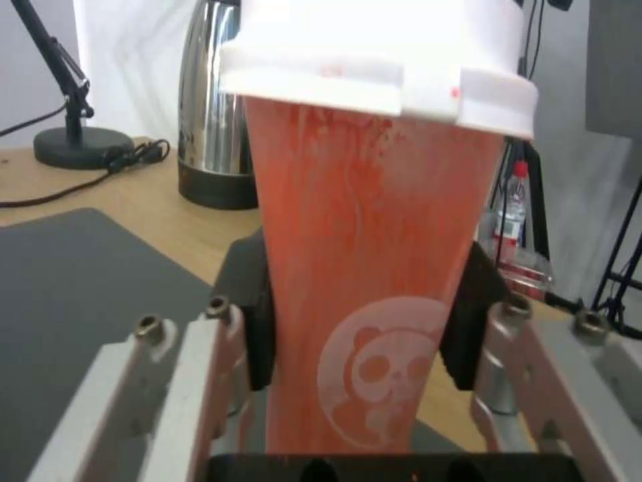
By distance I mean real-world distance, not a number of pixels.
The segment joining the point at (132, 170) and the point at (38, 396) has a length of 42.7 cm.
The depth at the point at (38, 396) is 20.6 cm.
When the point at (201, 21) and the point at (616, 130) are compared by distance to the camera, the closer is the point at (201, 21).
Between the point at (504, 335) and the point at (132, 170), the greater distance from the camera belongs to the point at (132, 170).
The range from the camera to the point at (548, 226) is 222.6 cm.
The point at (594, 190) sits 204.6 cm from the camera.
